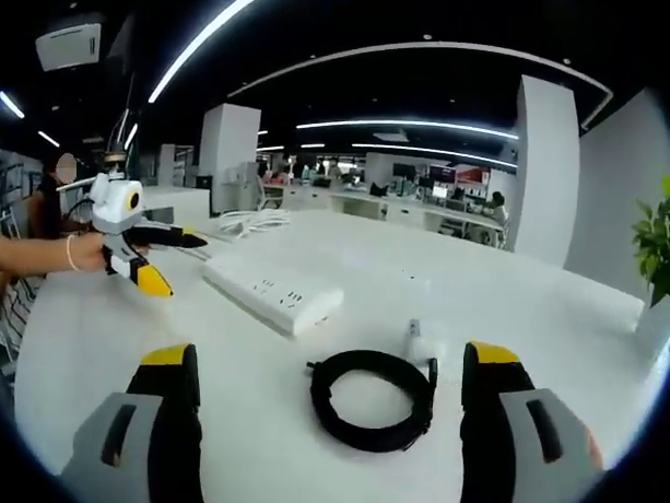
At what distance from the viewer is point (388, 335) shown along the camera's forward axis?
25.5cm

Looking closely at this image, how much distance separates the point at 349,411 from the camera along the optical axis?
14.7cm

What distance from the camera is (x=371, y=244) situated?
0.66 m

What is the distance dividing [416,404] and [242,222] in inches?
22.94

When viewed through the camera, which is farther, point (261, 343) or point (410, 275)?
point (410, 275)

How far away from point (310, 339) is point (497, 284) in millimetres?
477

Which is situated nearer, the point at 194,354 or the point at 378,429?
the point at 194,354

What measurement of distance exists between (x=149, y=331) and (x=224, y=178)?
4369 mm

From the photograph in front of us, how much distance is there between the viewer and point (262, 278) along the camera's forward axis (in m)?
0.29

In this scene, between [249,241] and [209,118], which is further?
[209,118]

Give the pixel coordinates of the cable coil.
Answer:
(371,436)

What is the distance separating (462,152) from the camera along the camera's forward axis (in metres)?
3.97

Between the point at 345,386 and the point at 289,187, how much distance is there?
3093mm

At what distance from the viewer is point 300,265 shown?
439mm

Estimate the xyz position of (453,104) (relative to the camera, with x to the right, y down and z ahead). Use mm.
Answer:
(1999, -2452, 2920)

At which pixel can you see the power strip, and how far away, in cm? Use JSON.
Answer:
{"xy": [272, 292], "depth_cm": 26.5}

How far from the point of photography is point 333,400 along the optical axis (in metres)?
0.16

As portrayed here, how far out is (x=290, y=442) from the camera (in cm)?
11.3

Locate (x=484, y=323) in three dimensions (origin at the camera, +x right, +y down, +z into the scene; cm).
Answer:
(23.0, 11.1, 28.9)
